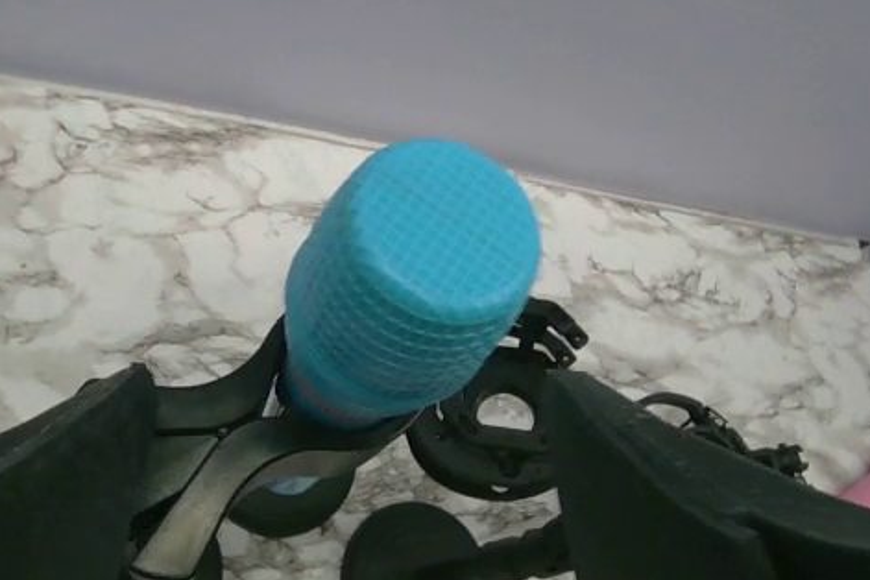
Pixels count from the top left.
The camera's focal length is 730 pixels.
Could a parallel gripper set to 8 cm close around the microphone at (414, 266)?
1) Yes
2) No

1

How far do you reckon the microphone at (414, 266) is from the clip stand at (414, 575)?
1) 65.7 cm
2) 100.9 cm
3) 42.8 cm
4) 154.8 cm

3

